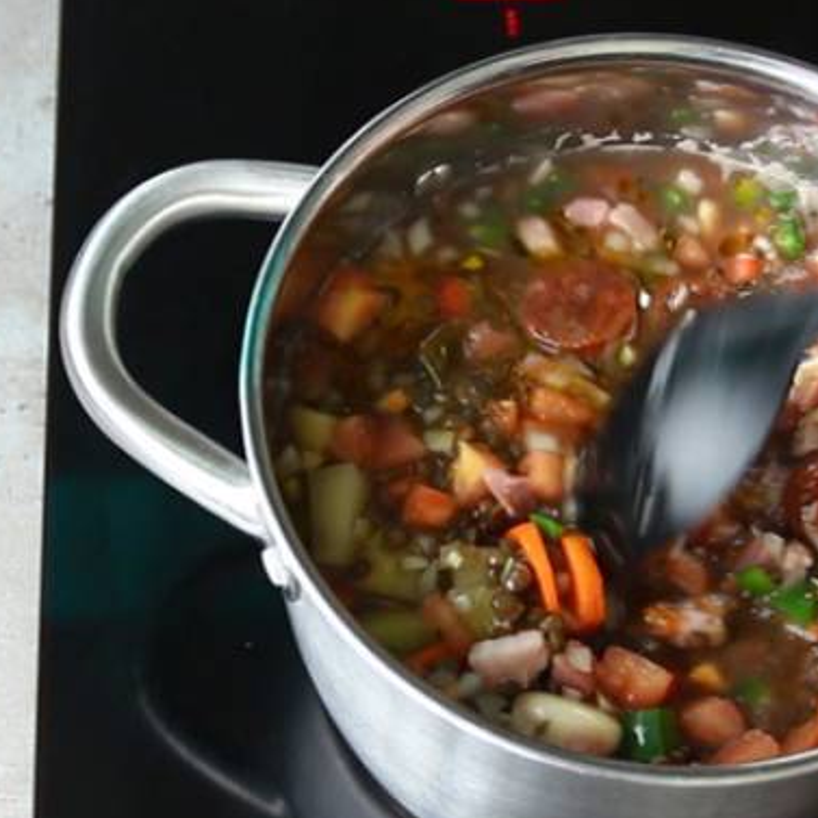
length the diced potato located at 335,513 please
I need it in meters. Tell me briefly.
0.027 metres or so.
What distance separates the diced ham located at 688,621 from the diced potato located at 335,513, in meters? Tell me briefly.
Straight line: 0.101 metres.
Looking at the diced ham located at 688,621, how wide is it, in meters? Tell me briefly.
0.012 metres, roughly.
